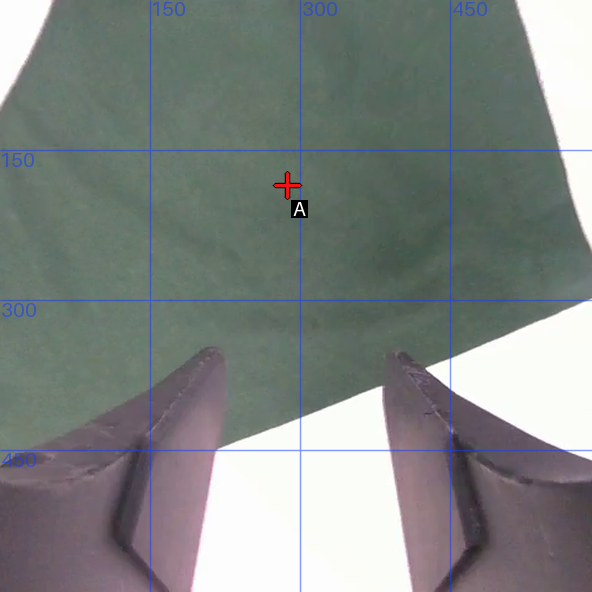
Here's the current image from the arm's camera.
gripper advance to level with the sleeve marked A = 9.4 centimeters
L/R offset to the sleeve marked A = left by 0.7 centimeters
